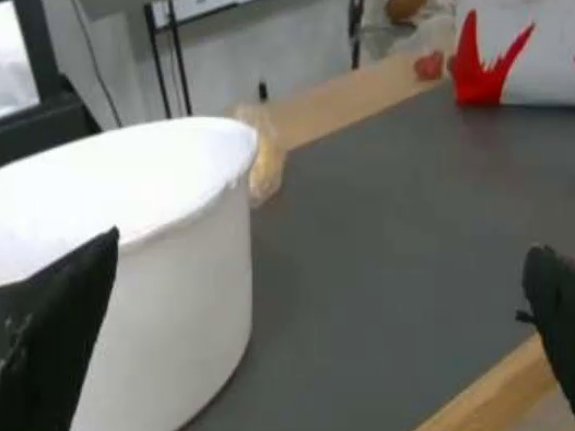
**Tell me the distance between the camera and point (86,317).**
10.6 cm

**Guess how far point (453,131) is from the lens.**
57.8 cm

**How far away does point (536,181) sit from the point where this was shot?**
44.0 cm

**Say the depth of point (389,287).**
35.3 cm

**Not the pixel distance, the real one: how far is point (138,348) from point (86,317)?**
14.0 cm

**Check which of point (554,14) and point (138,348) is farther from the camera.**
point (554,14)

**How far is point (231,367) from where the picture was taken?**
29.8 cm

**what is distance between point (536,181) and point (231,367)**
28.8 cm

